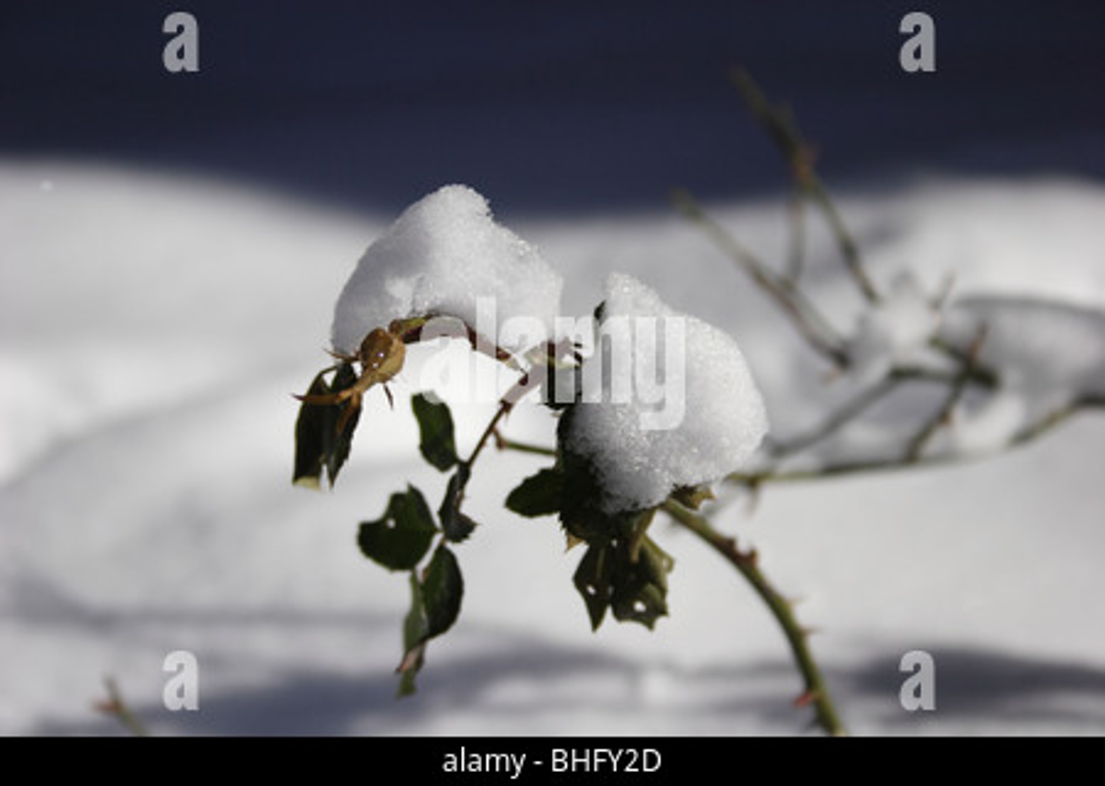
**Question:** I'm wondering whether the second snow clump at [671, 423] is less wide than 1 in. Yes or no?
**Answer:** No

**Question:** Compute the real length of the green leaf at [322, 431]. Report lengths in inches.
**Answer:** Roughly 1.3 in at its longest.

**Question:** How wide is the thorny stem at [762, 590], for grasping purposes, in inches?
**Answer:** Maybe 0.2 in.

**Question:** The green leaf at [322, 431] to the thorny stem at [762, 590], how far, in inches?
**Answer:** I get 5.5 in.

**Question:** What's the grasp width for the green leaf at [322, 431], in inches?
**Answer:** My estimate is 0.6 in.

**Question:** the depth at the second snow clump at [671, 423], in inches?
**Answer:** It's about 16.3 in away.

